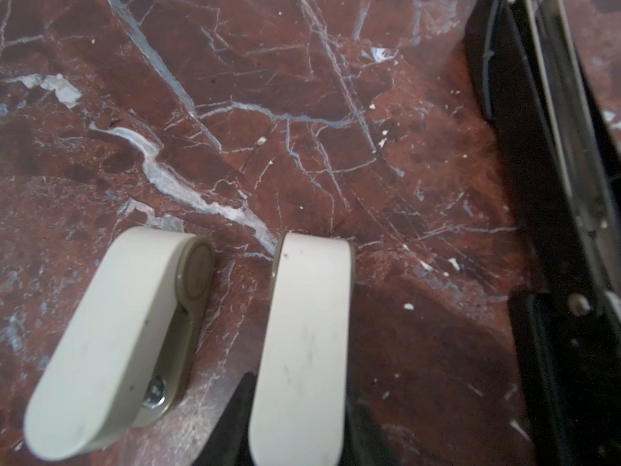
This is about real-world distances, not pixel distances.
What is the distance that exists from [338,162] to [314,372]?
0.089 metres

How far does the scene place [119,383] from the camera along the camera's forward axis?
2.60 inches

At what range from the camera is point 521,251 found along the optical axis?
0.371ft

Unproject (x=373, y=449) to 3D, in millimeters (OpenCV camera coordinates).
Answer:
(15, 47, 62)

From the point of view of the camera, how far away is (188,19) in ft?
0.519

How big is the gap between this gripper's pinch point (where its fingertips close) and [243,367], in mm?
20

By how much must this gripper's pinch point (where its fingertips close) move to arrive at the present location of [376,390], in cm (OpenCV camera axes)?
(3.1, 0.4, 0.5)

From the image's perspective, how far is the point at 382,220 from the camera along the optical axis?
11.8cm

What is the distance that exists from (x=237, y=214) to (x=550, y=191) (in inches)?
4.75

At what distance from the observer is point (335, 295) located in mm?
76

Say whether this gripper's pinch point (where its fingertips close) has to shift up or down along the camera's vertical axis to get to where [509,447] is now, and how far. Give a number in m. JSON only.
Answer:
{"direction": "down", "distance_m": 0.017}

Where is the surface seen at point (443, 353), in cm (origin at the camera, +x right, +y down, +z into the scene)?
(5.0, 4.3, 10.2)

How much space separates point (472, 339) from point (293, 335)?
2.97 inches

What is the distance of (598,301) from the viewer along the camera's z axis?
0.081m

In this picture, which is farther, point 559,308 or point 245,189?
point 245,189

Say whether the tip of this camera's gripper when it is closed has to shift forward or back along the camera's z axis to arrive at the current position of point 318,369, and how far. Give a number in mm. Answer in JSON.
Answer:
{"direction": "back", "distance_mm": 28}

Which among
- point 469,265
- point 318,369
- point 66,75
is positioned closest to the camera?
point 318,369

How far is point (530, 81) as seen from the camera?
0.107 meters

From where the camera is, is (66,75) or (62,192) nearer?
(62,192)

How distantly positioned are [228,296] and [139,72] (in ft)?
0.442

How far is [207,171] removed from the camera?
0.416 feet

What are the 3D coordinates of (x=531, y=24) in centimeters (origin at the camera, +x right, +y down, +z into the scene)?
(8.9, -7.9, 11.3)

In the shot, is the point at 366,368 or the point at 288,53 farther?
the point at 288,53

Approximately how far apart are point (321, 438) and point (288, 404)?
0.010m

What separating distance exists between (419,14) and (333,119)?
8.2 centimetres

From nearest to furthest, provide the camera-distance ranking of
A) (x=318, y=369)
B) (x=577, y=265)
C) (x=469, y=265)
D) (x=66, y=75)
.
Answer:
(x=318, y=369)
(x=577, y=265)
(x=469, y=265)
(x=66, y=75)

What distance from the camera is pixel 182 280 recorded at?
8.8cm
